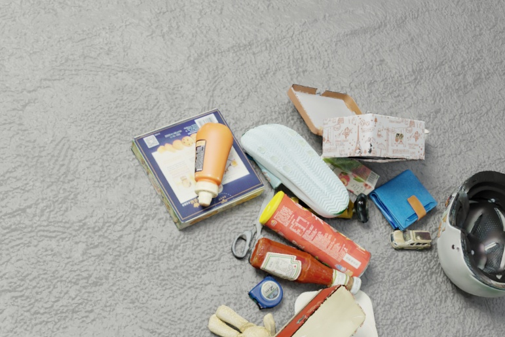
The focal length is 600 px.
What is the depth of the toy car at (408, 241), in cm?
124.8
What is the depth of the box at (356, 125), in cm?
119.3
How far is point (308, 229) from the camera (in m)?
1.10
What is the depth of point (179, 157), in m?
1.09
